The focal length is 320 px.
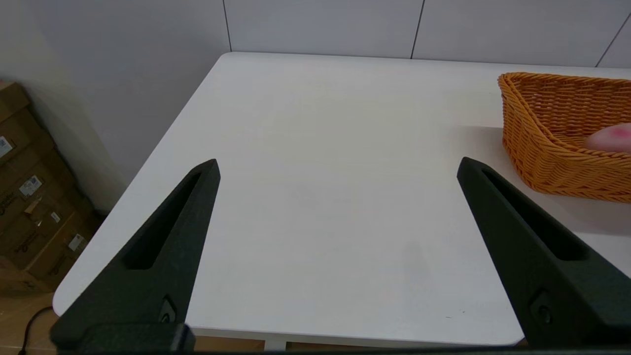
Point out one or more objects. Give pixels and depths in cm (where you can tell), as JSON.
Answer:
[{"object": "peach", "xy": [611, 138]}, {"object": "basket", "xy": [542, 162], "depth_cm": 36.6}]

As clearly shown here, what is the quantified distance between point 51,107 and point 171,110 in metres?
0.30

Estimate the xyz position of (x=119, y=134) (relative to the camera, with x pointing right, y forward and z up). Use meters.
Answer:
(-0.529, 0.829, 0.123)

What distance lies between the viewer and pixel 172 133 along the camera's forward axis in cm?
46.4

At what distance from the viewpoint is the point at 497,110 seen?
0.55 metres

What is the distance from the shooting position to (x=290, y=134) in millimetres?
477

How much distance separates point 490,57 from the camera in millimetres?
678

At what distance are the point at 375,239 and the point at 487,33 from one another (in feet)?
1.79

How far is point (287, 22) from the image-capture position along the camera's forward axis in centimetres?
63.5

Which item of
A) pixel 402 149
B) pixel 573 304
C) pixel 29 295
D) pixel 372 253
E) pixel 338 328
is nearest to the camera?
pixel 573 304

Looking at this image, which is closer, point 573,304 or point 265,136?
point 573,304

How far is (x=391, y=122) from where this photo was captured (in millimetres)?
511

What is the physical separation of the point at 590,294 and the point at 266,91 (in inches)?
21.73

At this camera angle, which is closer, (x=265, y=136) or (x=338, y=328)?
(x=338, y=328)

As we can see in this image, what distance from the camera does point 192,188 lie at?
3.98 inches

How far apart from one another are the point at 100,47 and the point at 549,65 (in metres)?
0.96

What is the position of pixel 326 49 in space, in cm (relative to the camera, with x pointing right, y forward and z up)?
(1.2, 67.4, 28.1)

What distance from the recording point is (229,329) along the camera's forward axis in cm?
27.3
